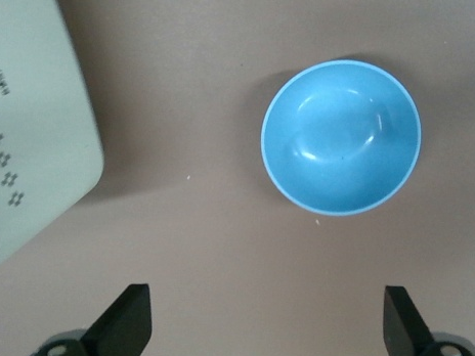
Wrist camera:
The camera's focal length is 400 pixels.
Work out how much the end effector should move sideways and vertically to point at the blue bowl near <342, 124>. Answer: 2.2 inches right, 3.0 inches up
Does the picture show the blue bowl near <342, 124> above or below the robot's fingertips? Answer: above
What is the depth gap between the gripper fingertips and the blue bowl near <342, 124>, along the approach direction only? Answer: 8.4 inches
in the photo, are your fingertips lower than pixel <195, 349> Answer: no
